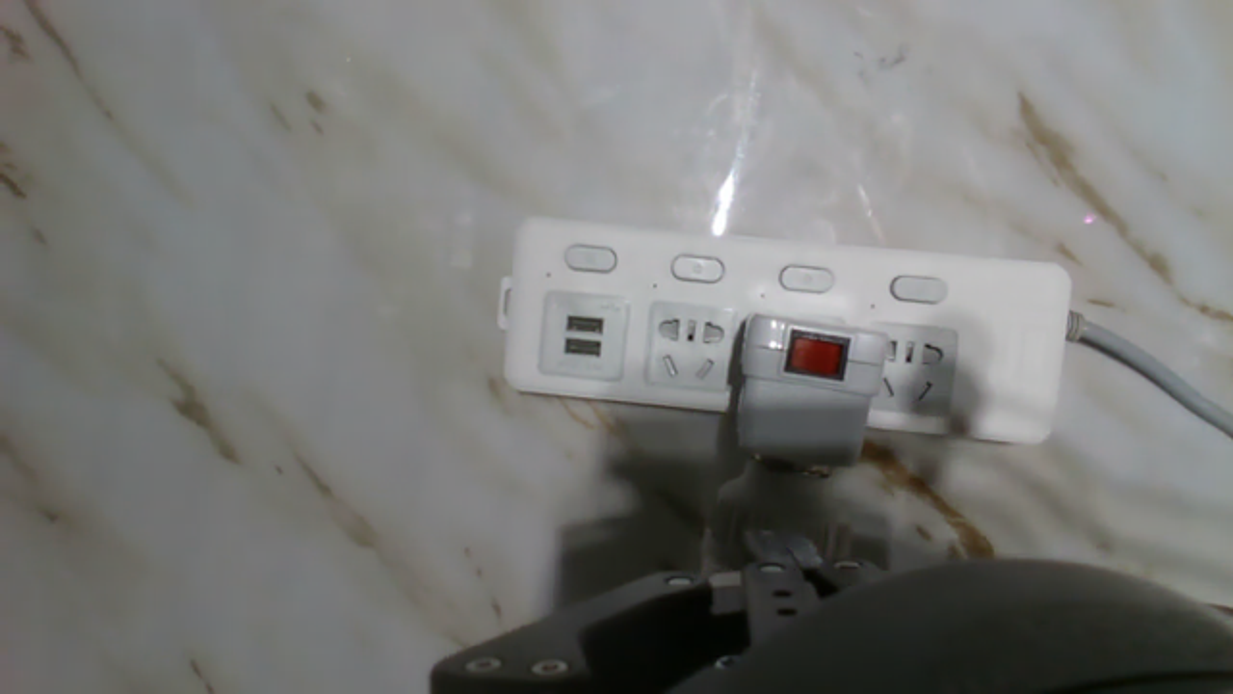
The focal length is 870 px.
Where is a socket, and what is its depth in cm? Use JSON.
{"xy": [690, 328], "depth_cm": 33.3}
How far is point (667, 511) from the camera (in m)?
0.370
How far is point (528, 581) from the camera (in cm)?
37.4
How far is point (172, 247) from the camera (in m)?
0.375
